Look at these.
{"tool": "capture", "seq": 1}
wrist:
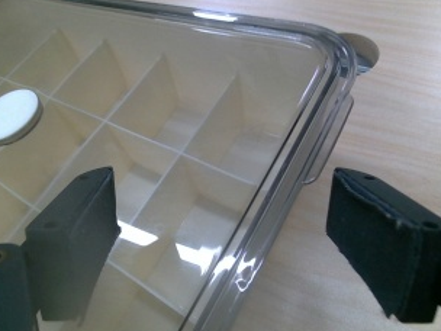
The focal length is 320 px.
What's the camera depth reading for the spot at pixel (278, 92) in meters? 0.183 m
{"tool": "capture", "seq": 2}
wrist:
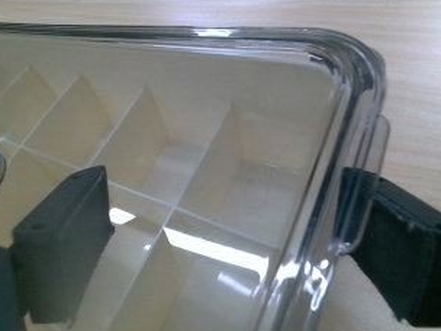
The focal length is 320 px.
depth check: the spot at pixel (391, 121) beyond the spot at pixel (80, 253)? Yes
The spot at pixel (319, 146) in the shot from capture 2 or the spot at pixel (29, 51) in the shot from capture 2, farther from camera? The spot at pixel (29, 51) in the shot from capture 2
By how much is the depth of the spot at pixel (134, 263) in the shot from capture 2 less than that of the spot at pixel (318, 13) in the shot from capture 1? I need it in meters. 0.105 m
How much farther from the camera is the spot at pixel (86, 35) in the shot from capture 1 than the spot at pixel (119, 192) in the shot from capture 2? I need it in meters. 0.083 m
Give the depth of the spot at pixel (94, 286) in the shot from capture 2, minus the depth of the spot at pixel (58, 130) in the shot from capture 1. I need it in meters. -0.044 m
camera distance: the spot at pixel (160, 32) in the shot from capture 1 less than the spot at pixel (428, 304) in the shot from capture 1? No
